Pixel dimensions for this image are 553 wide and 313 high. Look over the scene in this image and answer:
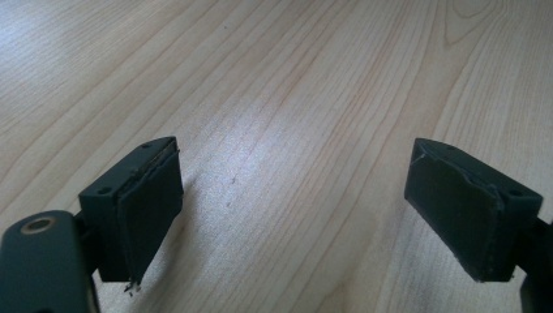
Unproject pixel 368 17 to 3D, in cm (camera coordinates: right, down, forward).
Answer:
(5.2, -7.9, 16.1)

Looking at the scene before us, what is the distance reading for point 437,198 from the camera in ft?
0.272

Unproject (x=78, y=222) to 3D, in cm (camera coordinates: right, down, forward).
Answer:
(-4.6, 1.5, 6.6)

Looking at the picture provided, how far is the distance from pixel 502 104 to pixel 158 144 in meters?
0.162

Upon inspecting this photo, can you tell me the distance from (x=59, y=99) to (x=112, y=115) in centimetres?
2.5

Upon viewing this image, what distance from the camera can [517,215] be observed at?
0.205ft

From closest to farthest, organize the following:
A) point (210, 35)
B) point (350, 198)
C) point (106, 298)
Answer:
point (106, 298) → point (350, 198) → point (210, 35)

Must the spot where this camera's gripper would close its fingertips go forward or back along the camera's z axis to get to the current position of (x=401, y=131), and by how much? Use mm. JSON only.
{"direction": "forward", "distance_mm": 18}

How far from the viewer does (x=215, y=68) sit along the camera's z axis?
5.34 inches

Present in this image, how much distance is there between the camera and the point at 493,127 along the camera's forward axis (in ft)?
0.446

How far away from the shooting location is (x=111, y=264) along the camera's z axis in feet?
0.220

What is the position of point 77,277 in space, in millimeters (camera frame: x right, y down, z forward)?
(-36, 22, 50)

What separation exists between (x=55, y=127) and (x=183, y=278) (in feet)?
0.270

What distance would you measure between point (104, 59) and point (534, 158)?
0.205m

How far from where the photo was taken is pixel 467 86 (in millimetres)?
145

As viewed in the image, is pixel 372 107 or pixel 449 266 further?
pixel 372 107

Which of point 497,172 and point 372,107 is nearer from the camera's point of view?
point 497,172

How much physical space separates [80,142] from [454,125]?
0.544ft

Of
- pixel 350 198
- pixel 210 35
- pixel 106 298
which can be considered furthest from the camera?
pixel 210 35

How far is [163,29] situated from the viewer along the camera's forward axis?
0.143m

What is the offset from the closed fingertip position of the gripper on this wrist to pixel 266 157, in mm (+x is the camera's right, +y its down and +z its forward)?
(-14, -2, 7)

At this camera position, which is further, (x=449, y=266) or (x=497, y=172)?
(x=449, y=266)

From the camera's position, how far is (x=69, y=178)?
108mm

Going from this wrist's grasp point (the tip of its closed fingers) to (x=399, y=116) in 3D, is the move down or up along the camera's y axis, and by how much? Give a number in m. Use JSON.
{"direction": "up", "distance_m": 0.021}

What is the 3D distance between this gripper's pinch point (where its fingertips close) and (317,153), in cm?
1.3

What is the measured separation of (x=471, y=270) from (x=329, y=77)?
0.324 ft

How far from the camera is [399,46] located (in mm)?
153
